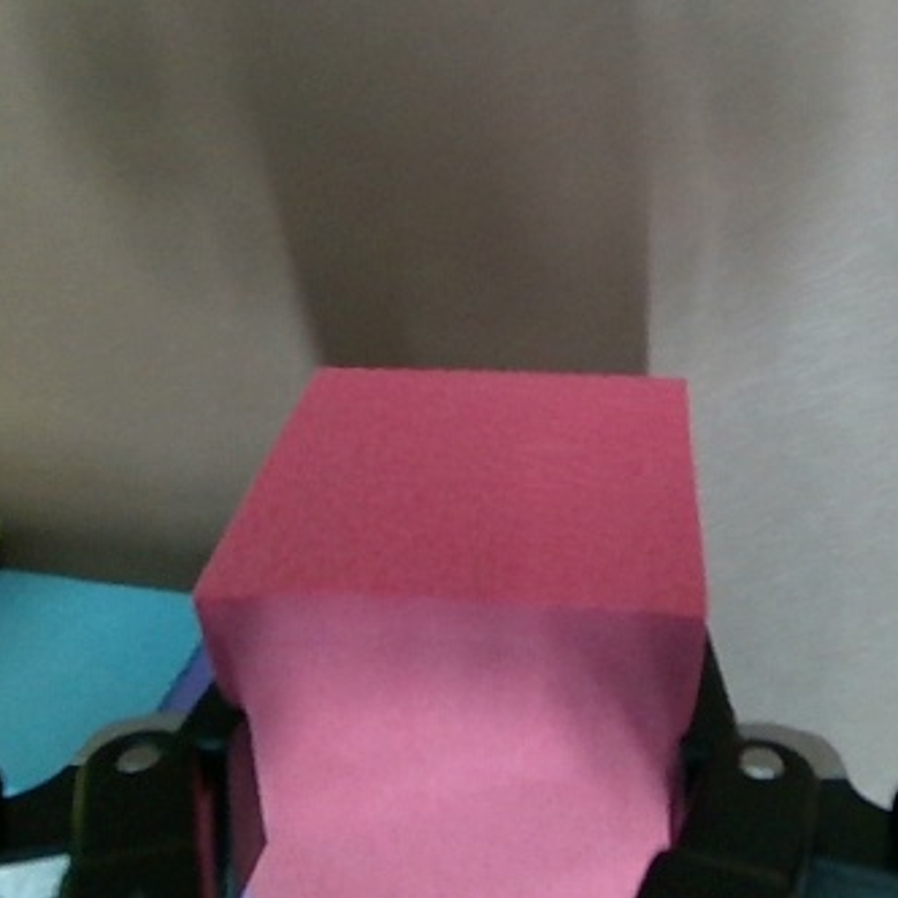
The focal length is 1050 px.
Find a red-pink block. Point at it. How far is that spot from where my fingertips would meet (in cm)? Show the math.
Where the fingertips would meet: at (480, 699), depth ≈ 16.4 cm
Red-pink block: at (450, 596), depth ≈ 11.5 cm
Ahead = object depth − fingertip depth = 11.5 − 16.4 = -4.9 cm
Right of the fingertips ≈ 0.0 cm
Down from the fingertips ≈ -3.0 cm
Total distance = √(ahead² + right² + down²) = √((-4.9)² + 0.0² + (-3.0)²) = 5.7 cm
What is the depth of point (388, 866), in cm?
13.2
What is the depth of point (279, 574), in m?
0.12
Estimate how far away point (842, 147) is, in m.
0.19
